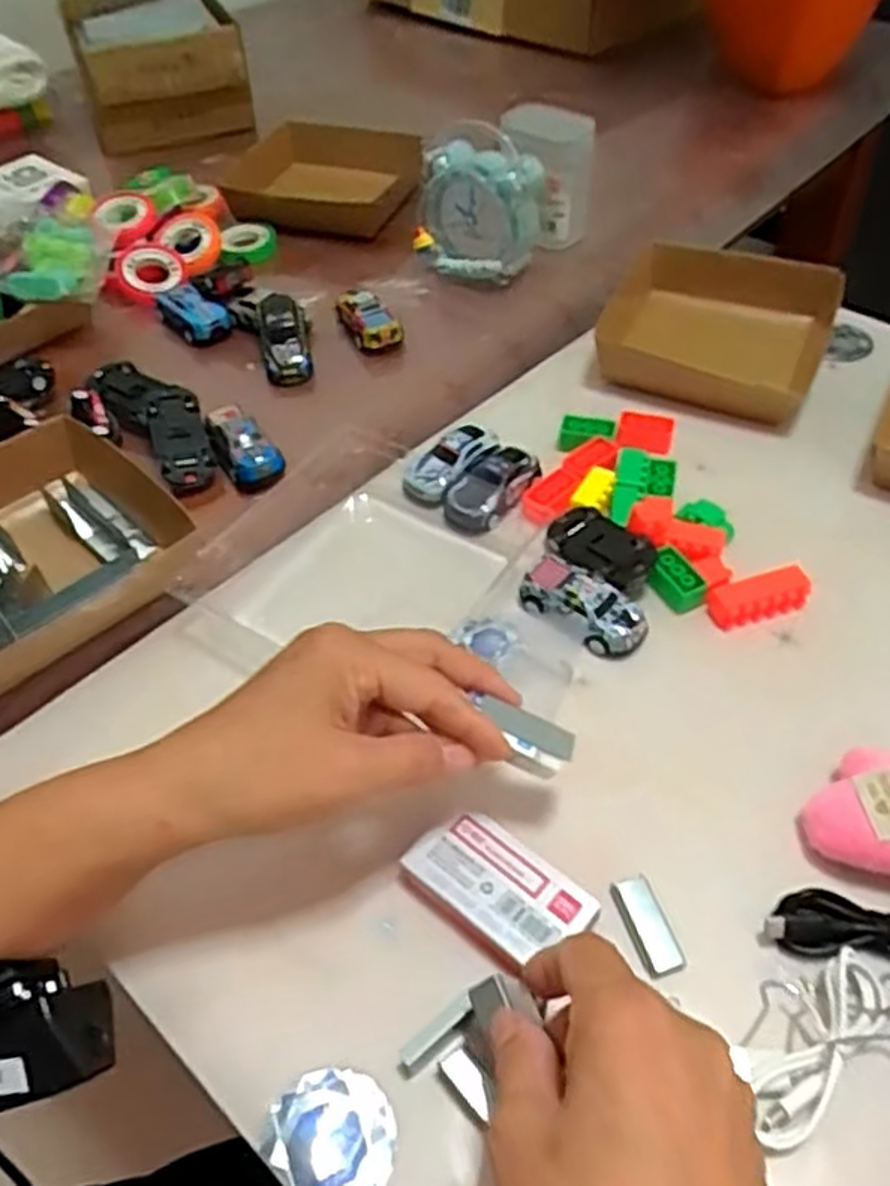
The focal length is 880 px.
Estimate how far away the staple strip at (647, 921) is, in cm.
33.3
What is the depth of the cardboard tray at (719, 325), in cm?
55.8
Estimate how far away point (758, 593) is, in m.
0.422
